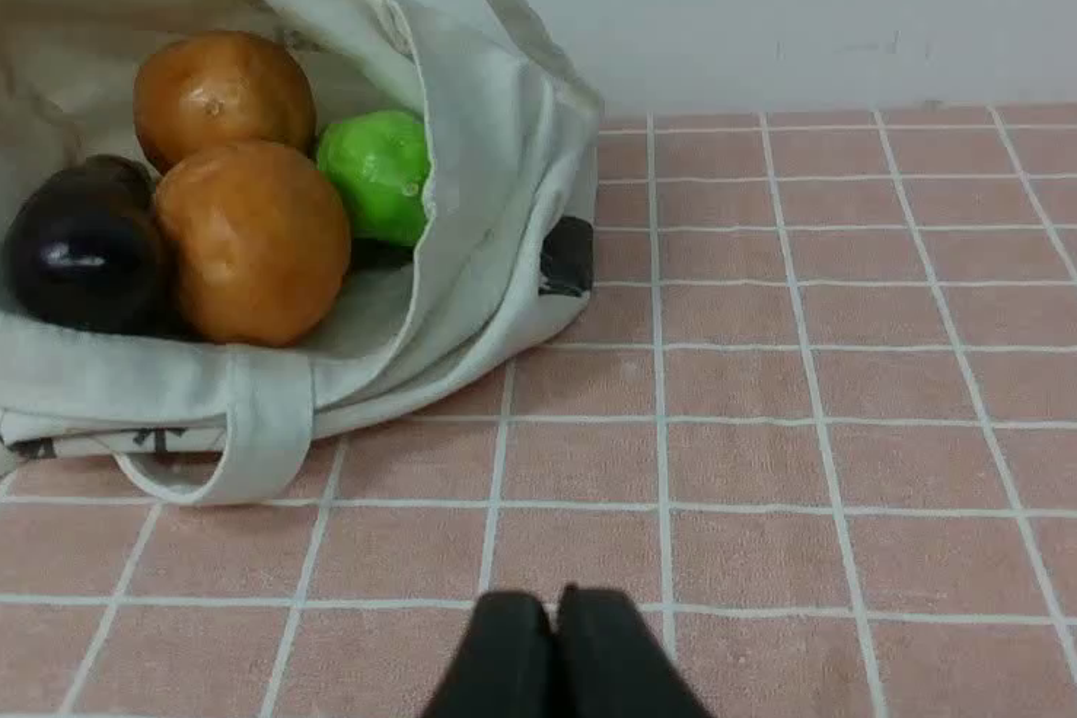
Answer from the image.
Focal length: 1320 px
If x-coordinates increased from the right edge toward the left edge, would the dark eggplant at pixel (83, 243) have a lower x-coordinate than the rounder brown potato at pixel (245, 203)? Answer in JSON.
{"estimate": "no"}
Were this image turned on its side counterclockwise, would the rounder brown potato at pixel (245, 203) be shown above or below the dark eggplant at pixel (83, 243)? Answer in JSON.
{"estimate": "above"}
